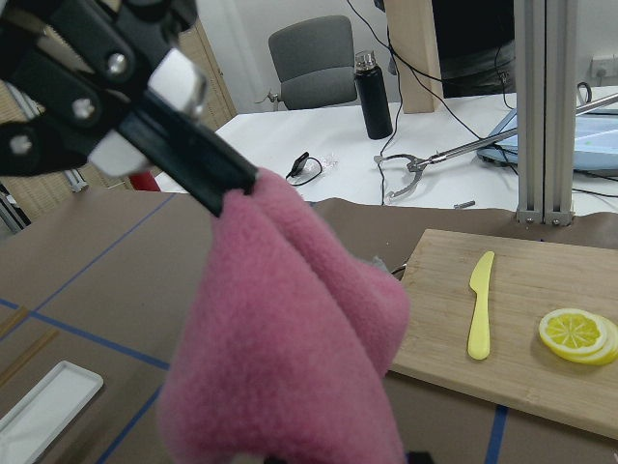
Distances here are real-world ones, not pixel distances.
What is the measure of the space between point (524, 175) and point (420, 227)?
6.69 inches

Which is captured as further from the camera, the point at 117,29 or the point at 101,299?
the point at 101,299

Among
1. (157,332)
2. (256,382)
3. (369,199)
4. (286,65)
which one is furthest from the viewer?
(286,65)

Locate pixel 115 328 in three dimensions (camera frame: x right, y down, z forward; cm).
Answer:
(-31.5, 15.8, 72.1)

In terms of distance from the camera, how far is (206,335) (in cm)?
12.3

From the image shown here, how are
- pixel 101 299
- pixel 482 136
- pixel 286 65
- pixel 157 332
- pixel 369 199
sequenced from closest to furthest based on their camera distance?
1. pixel 157 332
2. pixel 101 299
3. pixel 369 199
4. pixel 482 136
5. pixel 286 65

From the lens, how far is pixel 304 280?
0.129 metres

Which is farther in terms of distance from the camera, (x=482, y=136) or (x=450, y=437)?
(x=482, y=136)

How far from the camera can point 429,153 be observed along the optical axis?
3.602 feet

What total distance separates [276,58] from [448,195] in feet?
5.990

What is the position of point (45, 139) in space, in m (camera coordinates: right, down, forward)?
(-0.078, -0.027, 0.132)

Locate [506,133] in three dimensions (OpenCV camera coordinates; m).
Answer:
(0.426, -0.210, 0.969)

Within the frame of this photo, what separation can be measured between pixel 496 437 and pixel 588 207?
20.95 inches

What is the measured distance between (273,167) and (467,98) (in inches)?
23.39

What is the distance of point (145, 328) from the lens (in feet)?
2.294

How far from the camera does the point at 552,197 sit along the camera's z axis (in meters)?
0.594

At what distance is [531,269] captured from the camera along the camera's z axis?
549mm

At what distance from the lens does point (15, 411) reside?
2.034 ft

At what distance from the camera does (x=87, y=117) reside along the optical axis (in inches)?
5.08

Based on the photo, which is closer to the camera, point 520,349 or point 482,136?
point 520,349

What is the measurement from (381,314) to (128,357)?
606mm

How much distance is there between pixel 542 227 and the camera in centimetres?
61.9

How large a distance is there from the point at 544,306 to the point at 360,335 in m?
0.436
